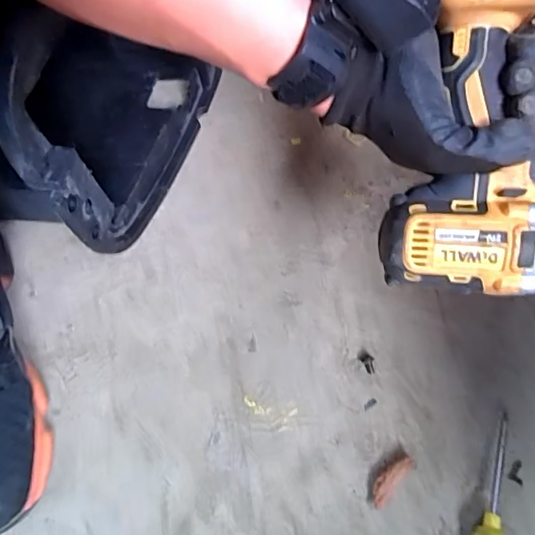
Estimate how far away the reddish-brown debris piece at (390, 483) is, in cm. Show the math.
Edges: (409, 455), (373, 505)
Physical span ≈ 5.2 cm
Apparent span = √((409 - 373)² + (505 - 455)²) = 62 px
Focal length ≈ 480 px
Depth = focal length × physical span / apparent span = 480 × 5.2 / 62 = 40.3 cm
